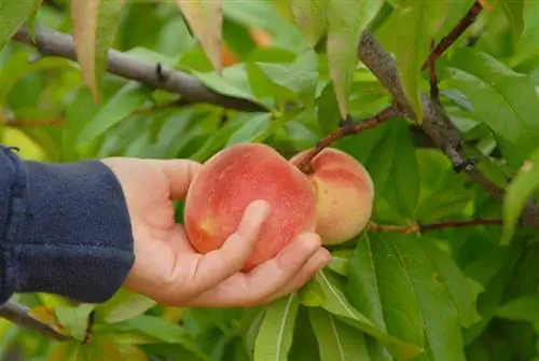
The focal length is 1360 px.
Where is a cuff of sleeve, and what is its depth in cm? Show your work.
Position in the image: (72, 232)
Opposite edges: (70, 164), (74, 299)
Apparent size = sqrt((74 - 70)^2 + (299 - 164)^2) = 135 px
Actual size: about 7.5 cm
Distance from the camera = focal length * actual size / apparent size = 1360 * 7.5 / 135 = 75.6 cm
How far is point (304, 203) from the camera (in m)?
0.779
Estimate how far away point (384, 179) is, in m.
0.871
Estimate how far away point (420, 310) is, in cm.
82.6
